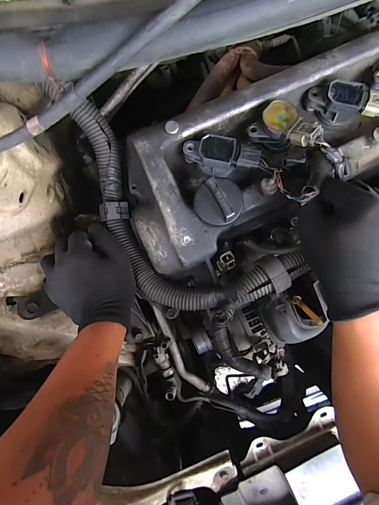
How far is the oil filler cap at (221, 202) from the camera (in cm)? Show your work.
Edge pixels: (192, 203), (243, 203)
Real size ~ 5.4 cm
Apparent size = 243 - 192 = 51 px
Focal length ~ 290 px
Distance = focal length * real size / apparent size = 290 * 5.4 / 51 = 30.7 cm
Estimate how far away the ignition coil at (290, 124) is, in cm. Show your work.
Edge pixels: (247, 127), (323, 135)
Real size ~ 8.6 cm
Apparent size = sqrt((323 - 247)**2 + (135 - 127)**2) = 76 px
Distance = focal length * real size / apparent size = 290 * 8.6 / 76 = 32.8 cm
